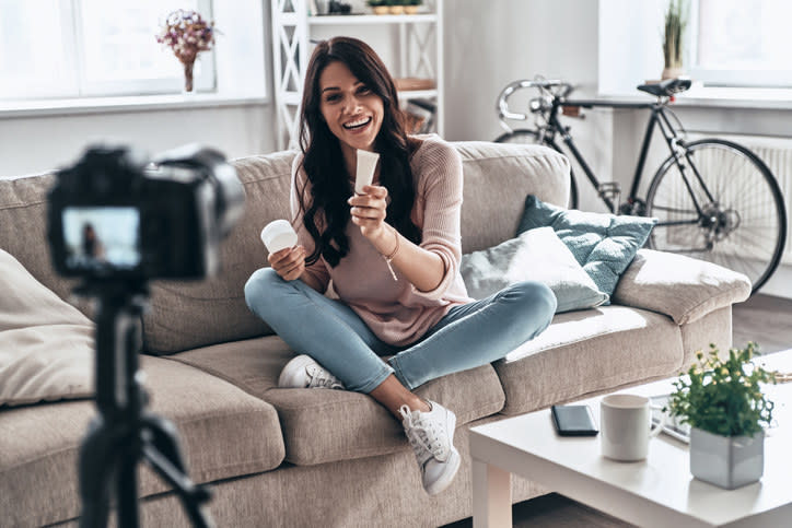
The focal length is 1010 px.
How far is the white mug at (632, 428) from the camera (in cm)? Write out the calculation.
Opposite edges: (631, 394), (631, 462)
True span ≈ 10.4 cm
Apparent span = 462 - 394 = 68 px
Depth = focal length × true span / apparent span = 1010 × 10.4 / 68 = 154.5 cm
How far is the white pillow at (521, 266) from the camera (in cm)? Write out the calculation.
Opposite edges: (462, 257), (607, 301)
True span ≈ 37.4 cm
Apparent span = √((607 - 462)² + (301 - 257)²) = 152 px
Depth = focal length × true span / apparent span = 1010 × 37.4 / 152 = 248.5 cm
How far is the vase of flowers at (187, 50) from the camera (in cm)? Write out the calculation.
Opposite edges: (214, 25), (184, 90)
True span ≈ 32.6 cm
Apparent span = √((214 - 184)² + (90 - 25)²) = 72 px
Depth = focal length × true span / apparent span = 1010 × 32.6 / 72 = 457.3 cm
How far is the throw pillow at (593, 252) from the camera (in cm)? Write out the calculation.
Opposite edges: (526, 196), (633, 260)
True span ≈ 32.3 cm
Apparent span = √((633 - 526)² + (260 - 196)²) = 125 px
Depth = focal length × true span / apparent span = 1010 × 32.3 / 125 = 261.0 cm
